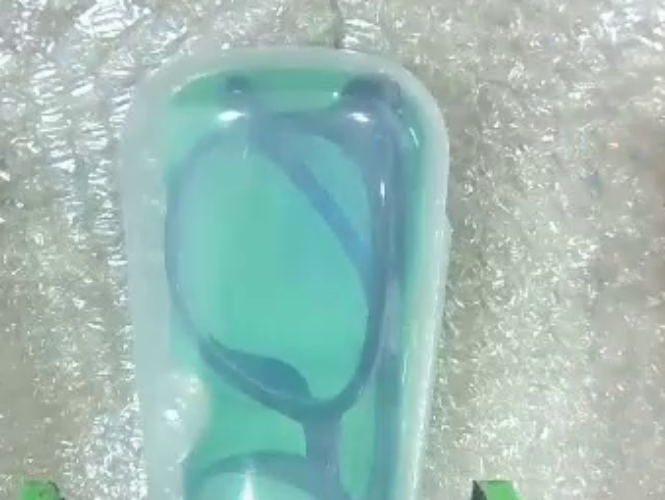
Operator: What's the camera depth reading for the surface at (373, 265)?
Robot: 0.147 metres
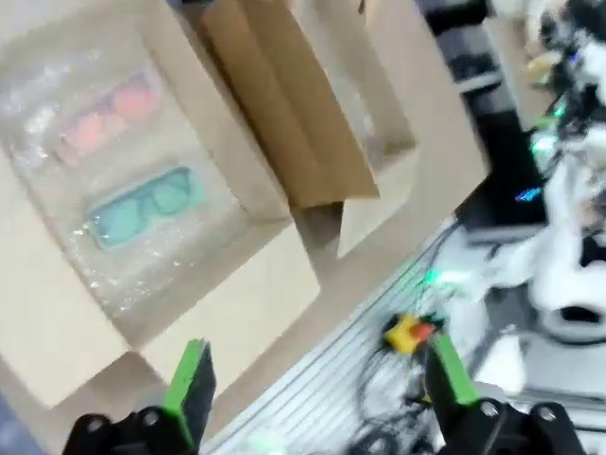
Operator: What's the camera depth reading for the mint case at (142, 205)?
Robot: 0.441 metres
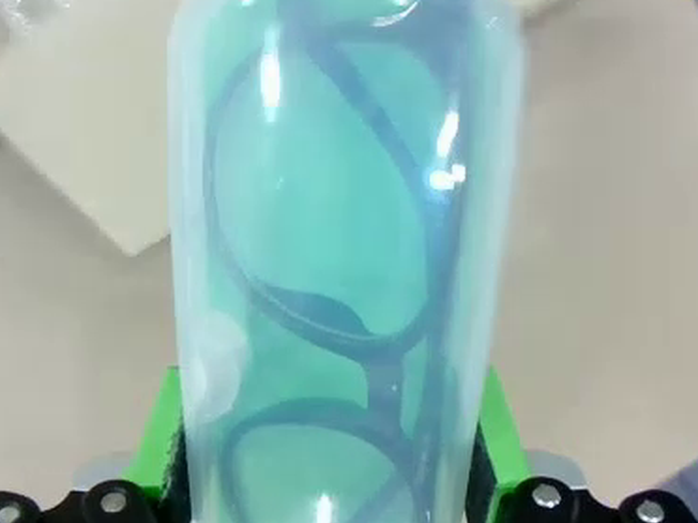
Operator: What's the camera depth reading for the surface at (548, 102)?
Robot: 0.379 metres
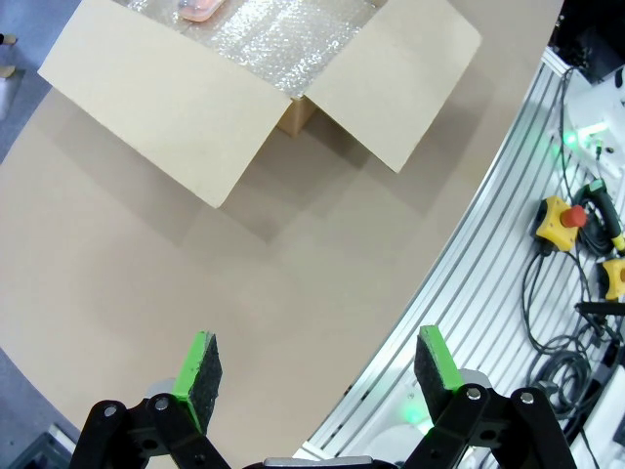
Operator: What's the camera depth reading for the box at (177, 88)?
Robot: 0.316 metres
